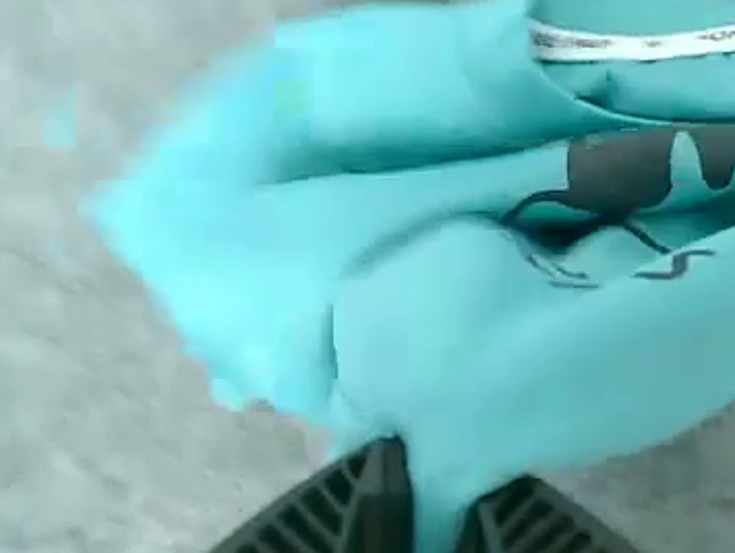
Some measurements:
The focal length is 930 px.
**Question:** At what distance from the camera does point x=249, y=460 appear? [centimetres] Round it.
**Answer:** ~30 centimeters

**Question:** What is the distance between the camera and point x=63, y=272? [centimetres] Round it.
**Answer:** ~32 centimeters

**Question:** distance point x=52, y=522 and point x=63, y=272
[centimetres] Round it.
**Answer:** ~8 centimeters

**Question:** how far away is point x=42, y=384 from point x=245, y=54
[centimetres] Round it.
**Answer:** ~12 centimeters

**Question:** Report the point-to-point distance between point x=112, y=527 and point x=249, y=460. [centimetres] Round it.
**Answer:** ~5 centimeters

**Question:** What's the camera depth reading for point x=112, y=527? [centimetres] Round it.
**Answer:** ~30 centimeters

**Question:** At what distance from the camera does point x=245, y=54 appear? [centimetres] Round it.
**Answer:** ~32 centimeters

